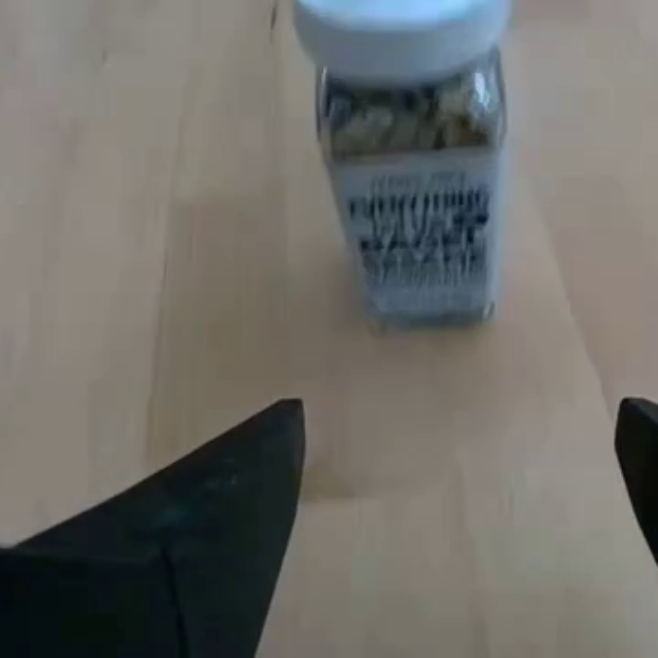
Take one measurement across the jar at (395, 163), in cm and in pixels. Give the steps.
Actual size: about 3.8 cm
Opposite edges: (326, 163), (501, 163)
Size in pixels = 501 - 326 = 175 px
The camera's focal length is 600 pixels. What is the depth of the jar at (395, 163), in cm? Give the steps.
Distance from the camera = focal length * actual size / size in pixels = 600 * 3.8 / 175 = 13.0 cm
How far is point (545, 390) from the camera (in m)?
0.183
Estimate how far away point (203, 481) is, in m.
0.071
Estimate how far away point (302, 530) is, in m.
0.168
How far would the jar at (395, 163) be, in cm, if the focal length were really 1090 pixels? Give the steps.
Distance from the camera = focal length * actual size / size in pixels = 1090 * 3.8 / 175 = 23.7 cm
